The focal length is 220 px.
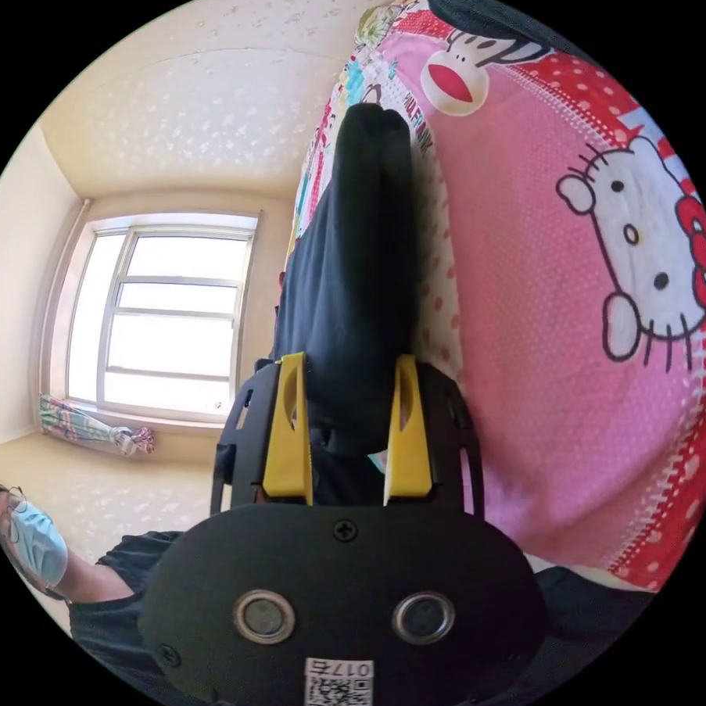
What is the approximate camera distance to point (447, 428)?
0.077 metres

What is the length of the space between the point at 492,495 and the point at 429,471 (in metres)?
0.057

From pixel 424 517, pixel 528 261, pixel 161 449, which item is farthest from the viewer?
pixel 161 449

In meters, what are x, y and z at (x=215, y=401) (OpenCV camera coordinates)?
(-1.183, 0.407, 1.631)

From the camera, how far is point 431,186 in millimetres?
149

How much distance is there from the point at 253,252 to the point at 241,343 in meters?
0.781

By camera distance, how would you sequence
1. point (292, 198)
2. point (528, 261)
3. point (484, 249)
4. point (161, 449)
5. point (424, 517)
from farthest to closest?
point (292, 198), point (161, 449), point (484, 249), point (528, 261), point (424, 517)

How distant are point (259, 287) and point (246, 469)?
185.0 centimetres

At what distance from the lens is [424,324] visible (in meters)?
0.148

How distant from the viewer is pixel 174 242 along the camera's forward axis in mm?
1575

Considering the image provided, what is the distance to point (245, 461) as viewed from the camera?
63 millimetres

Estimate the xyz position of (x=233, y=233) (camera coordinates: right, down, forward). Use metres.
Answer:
(-1.137, -1.160, 1.744)

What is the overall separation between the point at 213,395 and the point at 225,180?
193.9 cm

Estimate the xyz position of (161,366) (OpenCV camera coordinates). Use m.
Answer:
(-1.692, 0.099, 1.488)

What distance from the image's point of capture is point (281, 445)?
70 millimetres

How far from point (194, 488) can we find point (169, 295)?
5.374ft

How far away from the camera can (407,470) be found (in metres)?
0.063

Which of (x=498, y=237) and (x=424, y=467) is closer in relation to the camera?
(x=424, y=467)

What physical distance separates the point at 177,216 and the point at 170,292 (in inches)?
29.35

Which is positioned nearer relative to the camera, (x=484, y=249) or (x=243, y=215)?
(x=484, y=249)

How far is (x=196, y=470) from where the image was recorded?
125.7 cm

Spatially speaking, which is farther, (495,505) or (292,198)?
(292,198)

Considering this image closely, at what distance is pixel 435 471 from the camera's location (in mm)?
63
